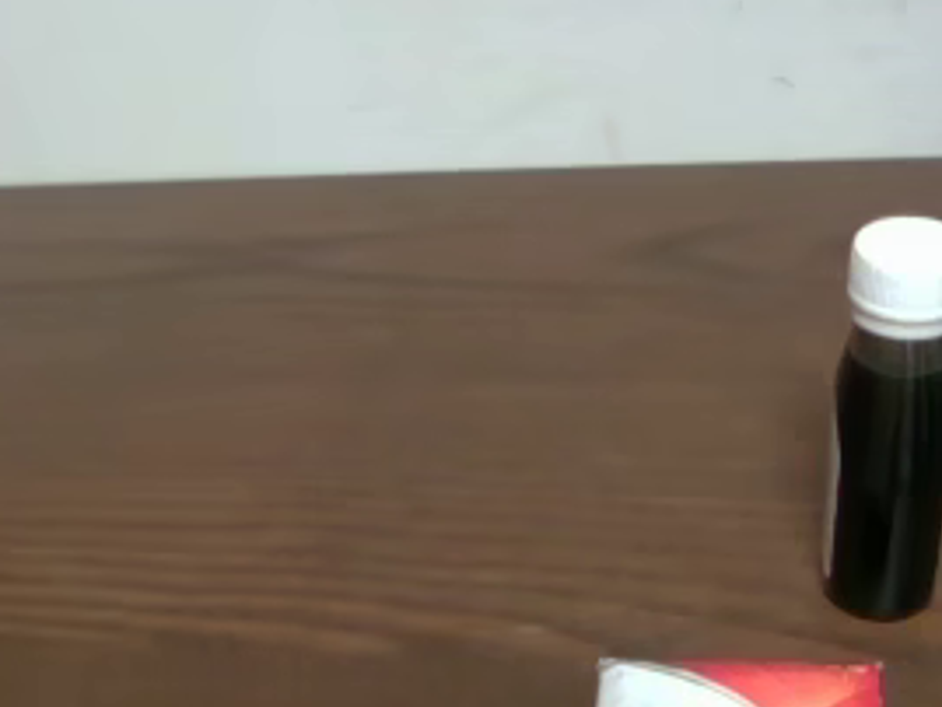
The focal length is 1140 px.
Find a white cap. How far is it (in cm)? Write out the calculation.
Position in the image: (908, 253)
Opposite edges: (910, 218), (910, 337)
Size in the image = 337 − 218 = 119 px
Physical size ≈ 2.9 cm
Distance from the camera = focal length × physical size ÷ size in the image = 1140 × 2.9 ÷ 119 = 27.8 cm
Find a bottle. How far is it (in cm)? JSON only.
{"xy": [894, 446], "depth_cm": 29.8}
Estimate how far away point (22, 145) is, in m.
0.618
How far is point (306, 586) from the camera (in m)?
0.357
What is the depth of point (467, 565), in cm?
36.0
